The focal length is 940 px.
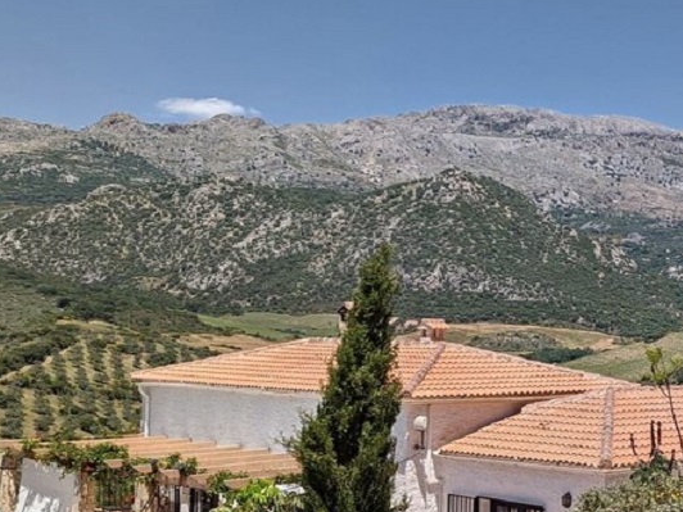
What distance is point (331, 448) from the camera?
9775 mm

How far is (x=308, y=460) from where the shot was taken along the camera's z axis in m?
9.77

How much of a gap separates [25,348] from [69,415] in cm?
1083

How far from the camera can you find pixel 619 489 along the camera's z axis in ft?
39.8

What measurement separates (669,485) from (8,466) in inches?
593

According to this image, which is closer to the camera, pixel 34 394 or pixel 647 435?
pixel 647 435

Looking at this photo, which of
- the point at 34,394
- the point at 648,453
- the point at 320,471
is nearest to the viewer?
the point at 320,471

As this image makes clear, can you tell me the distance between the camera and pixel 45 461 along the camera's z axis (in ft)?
59.6

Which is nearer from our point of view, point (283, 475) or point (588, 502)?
point (588, 502)

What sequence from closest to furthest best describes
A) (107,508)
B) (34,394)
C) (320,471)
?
(320,471), (107,508), (34,394)

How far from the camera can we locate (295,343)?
80.7ft

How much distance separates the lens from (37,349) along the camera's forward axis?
5295 centimetres

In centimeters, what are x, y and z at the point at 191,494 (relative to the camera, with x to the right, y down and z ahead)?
(-340, 542, 2100)

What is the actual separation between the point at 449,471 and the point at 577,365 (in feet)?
155

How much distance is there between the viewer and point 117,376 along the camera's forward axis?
51.7m

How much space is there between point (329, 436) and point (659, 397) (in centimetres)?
1100

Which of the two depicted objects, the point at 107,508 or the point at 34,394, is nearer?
the point at 107,508

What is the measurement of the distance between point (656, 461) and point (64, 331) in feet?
169

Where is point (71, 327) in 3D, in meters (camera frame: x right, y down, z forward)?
(-17.68, 4.74, 61.40)

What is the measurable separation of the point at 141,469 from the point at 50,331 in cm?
4271

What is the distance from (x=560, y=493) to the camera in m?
15.5

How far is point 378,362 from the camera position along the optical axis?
10.0 meters

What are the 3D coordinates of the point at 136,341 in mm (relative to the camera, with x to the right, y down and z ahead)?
(-13236, 5589, 60577)
